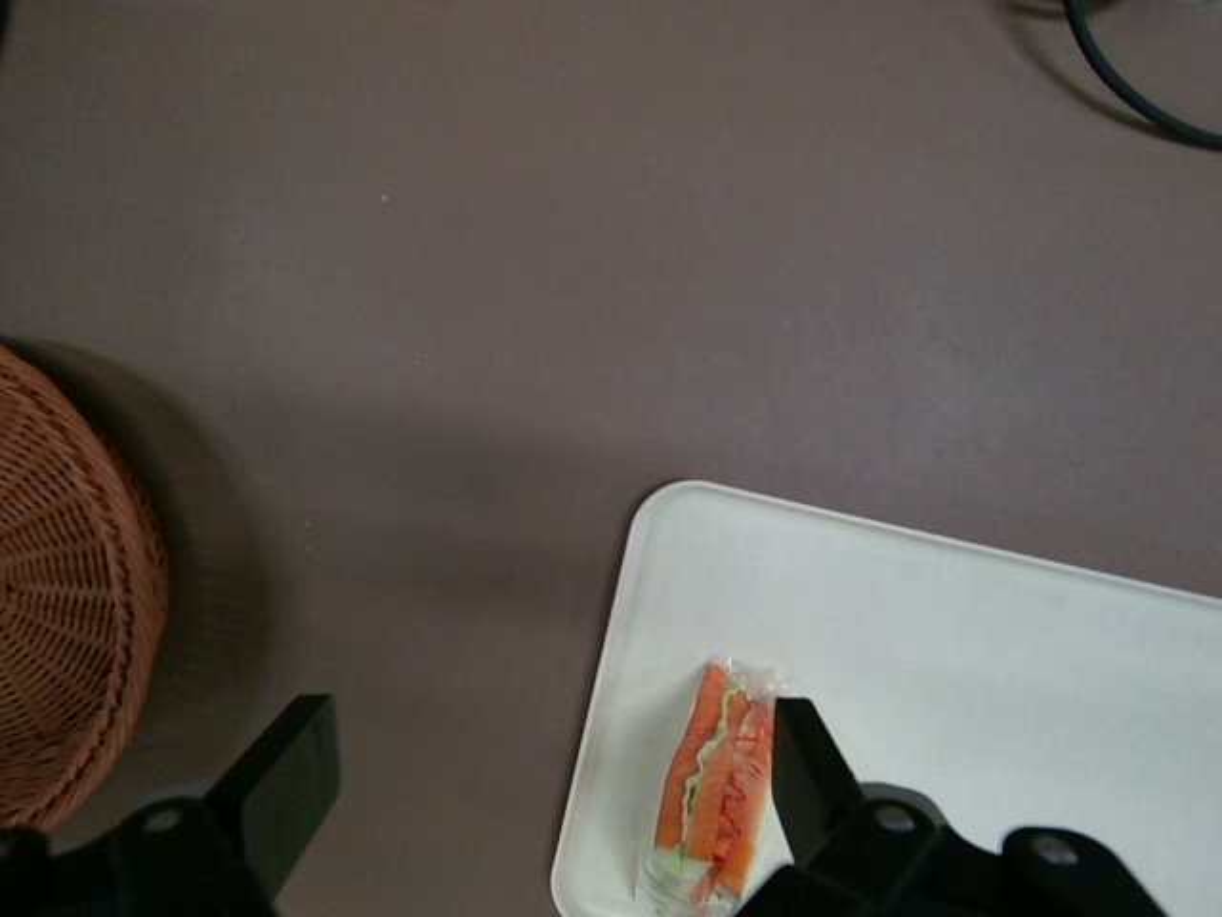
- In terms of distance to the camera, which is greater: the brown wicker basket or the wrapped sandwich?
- the brown wicker basket
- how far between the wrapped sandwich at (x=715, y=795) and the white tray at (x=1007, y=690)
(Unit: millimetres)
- approx. 176mm
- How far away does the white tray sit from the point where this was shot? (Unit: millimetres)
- approx. 395mm
